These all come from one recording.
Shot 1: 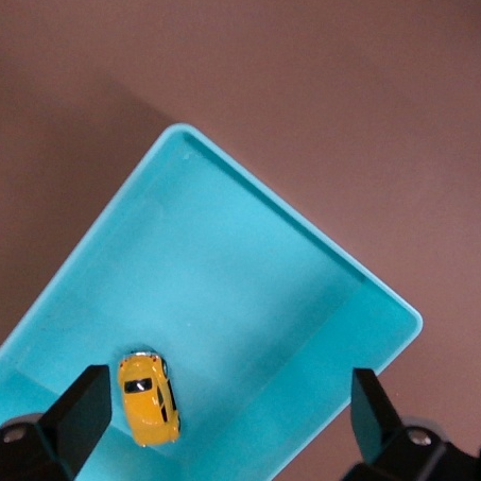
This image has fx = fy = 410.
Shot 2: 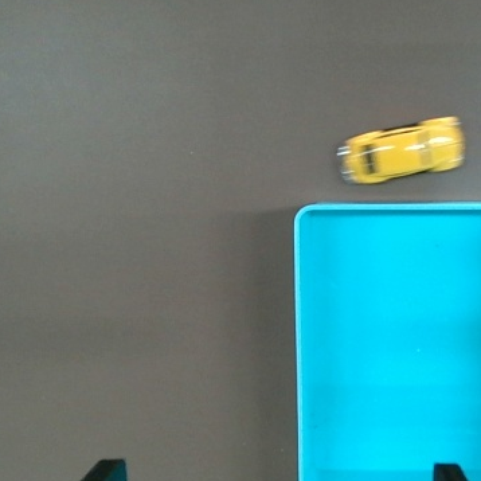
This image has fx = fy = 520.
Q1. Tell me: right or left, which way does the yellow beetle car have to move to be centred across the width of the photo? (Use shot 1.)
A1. right

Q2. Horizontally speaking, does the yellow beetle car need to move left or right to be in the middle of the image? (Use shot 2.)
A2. left

